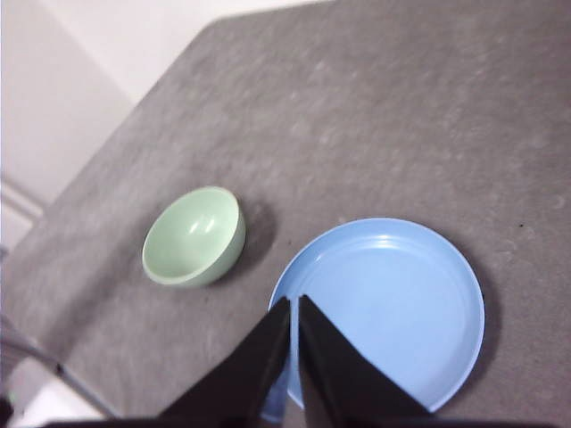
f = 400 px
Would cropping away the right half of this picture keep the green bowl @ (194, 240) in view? yes
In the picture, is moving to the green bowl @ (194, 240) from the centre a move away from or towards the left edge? towards
